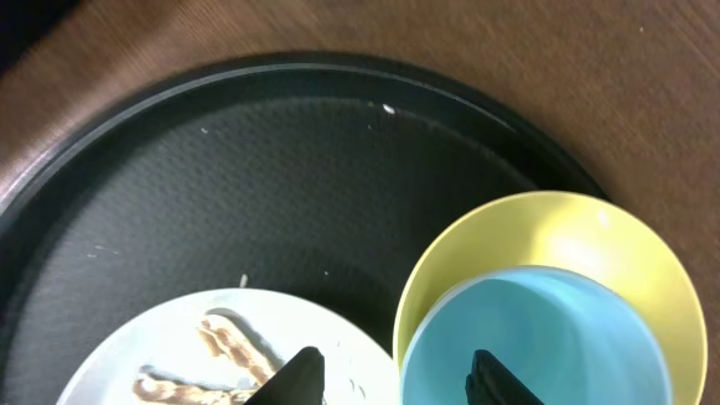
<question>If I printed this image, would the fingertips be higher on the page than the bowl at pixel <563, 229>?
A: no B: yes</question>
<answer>A</answer>
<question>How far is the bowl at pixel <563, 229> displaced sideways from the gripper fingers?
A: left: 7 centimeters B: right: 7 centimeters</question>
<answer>B</answer>
